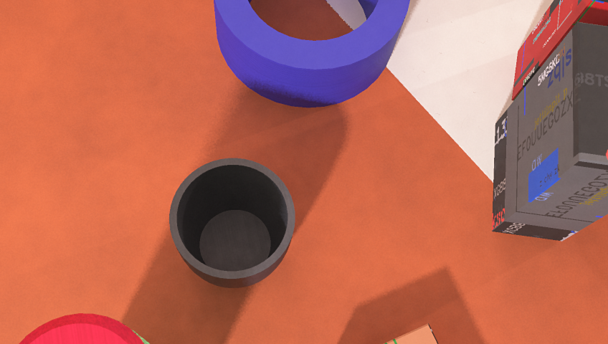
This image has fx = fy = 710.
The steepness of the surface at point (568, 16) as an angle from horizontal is 90 deg.
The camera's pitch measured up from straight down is 20 deg.
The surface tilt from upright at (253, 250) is 90 deg.
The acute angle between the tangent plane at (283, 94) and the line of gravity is 0 deg.
